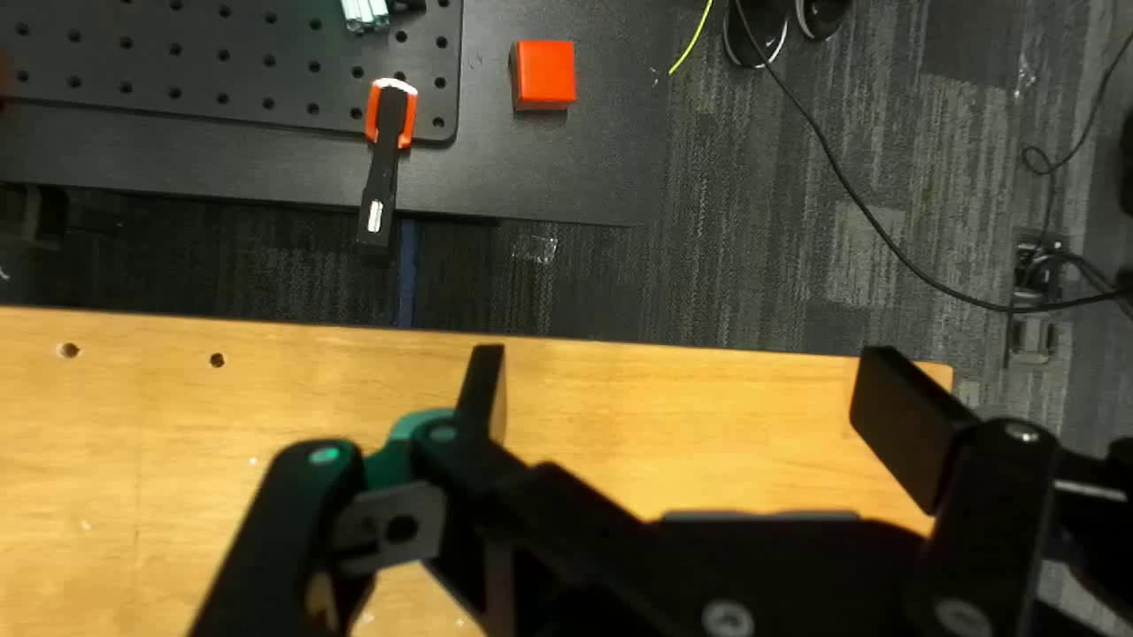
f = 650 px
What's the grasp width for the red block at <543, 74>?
1.7 in
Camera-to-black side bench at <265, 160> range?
16.1 in
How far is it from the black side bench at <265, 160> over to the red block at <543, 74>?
7.3 in
